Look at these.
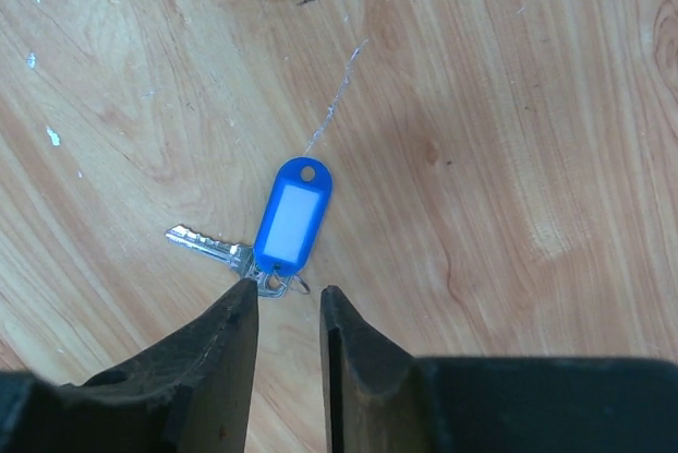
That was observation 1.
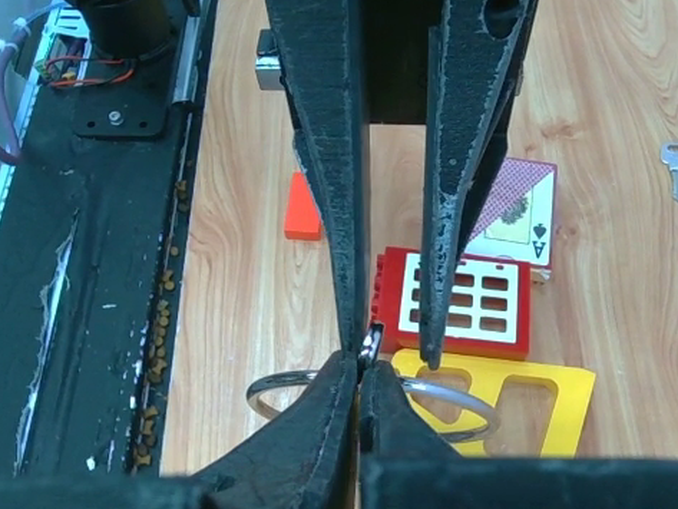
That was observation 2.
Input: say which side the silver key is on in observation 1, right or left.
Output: left
